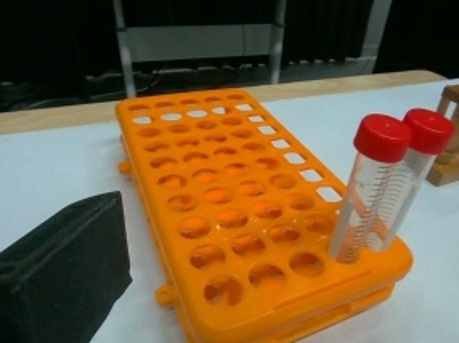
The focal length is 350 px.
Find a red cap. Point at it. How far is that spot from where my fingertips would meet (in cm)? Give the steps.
Where the fingertips would meet: at (296, 212), depth ≈ 11.2 cm
Red cap: at (384, 133), depth ≈ 13.3 cm
Ahead = object depth - fingertip depth = 13.3 - 11.2 = 2.1 cm
Right of the fingertips ≈ 3.6 cm
Down from the fingertips ≈ -2.9 cm
Distance = √(ahead² + right² + down²) = √(2.1² + 3.6² + (-2.9)²) = 5.1 cm
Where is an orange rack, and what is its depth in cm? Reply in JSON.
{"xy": [243, 194], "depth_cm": 21.6}
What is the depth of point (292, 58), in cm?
238.7
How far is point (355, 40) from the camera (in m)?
2.517
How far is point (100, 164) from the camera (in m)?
0.310
